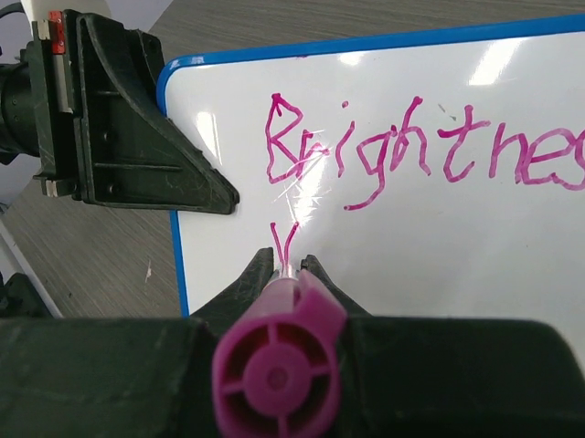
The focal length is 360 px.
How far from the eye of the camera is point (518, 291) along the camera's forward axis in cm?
15.5

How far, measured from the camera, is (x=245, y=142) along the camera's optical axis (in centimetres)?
19.1

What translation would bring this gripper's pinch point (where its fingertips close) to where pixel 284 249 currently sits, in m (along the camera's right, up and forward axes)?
(-0.002, 0.001, 0.048)

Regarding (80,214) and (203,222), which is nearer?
(203,222)

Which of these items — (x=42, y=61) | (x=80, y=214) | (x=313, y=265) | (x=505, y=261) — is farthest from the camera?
(x=80, y=214)

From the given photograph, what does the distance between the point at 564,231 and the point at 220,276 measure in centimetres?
17.4

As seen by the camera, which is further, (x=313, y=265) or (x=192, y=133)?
(x=192, y=133)

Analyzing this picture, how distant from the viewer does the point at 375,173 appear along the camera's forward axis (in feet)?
0.56

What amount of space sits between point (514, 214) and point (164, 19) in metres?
0.58

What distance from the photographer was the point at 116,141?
195 mm

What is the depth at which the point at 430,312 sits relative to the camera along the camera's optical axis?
0.573 ft

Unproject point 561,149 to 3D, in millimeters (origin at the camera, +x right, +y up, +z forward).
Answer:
(104, 27, 138)

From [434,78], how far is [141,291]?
321 mm

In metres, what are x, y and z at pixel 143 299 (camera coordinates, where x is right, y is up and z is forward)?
(-0.146, -0.079, 0.348)

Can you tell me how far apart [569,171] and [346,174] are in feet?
0.29

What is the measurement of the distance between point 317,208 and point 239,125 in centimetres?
6.1

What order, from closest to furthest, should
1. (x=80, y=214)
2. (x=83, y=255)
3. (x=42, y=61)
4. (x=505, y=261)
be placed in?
1. (x=505, y=261)
2. (x=42, y=61)
3. (x=83, y=255)
4. (x=80, y=214)

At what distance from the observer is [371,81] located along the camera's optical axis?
0.16m

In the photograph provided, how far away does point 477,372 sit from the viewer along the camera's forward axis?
0.102 feet

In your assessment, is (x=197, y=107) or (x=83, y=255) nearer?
(x=197, y=107)

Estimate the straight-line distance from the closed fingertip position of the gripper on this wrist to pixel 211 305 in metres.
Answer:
0.06

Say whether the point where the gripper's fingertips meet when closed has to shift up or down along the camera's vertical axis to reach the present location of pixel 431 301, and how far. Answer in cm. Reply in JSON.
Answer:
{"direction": "down", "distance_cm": 2.2}

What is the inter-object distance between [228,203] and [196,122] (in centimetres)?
4.9

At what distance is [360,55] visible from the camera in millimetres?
159

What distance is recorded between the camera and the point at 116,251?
0.39 meters

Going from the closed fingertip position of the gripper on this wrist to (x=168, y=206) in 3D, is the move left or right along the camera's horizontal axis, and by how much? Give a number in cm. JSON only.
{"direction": "left", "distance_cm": 6.7}

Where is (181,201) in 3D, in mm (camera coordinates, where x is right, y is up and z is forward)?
(-63, 10, 199)
